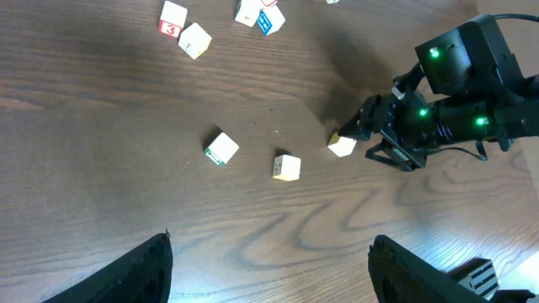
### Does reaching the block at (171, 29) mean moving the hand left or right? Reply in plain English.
I'm going with left.

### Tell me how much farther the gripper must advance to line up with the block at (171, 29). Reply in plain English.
About 34.0 centimetres along the axis.

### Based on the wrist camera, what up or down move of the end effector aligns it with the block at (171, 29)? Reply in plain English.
A correction of 5.8 centimetres up.

